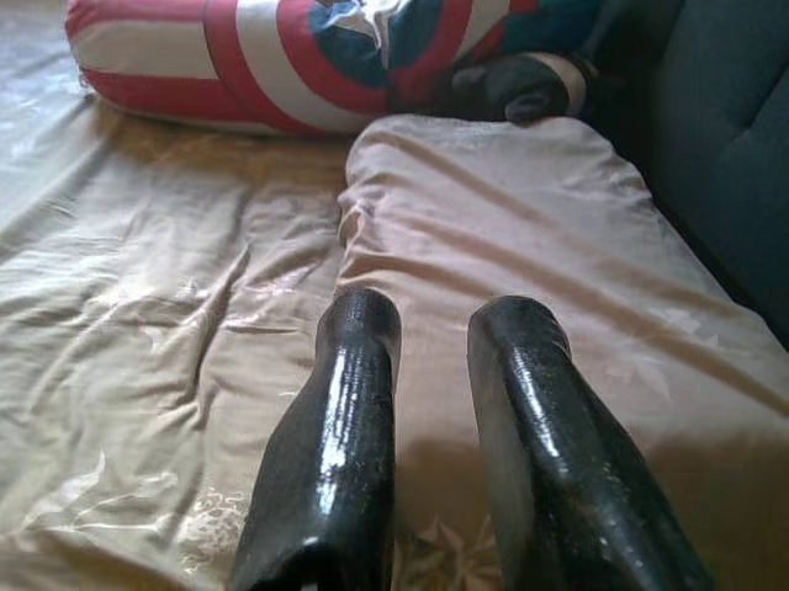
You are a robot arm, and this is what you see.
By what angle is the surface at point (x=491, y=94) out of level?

55 degrees

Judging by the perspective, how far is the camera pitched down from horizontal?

43 degrees

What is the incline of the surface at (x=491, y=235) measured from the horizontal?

11 degrees

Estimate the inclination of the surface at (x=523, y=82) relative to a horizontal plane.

30 degrees

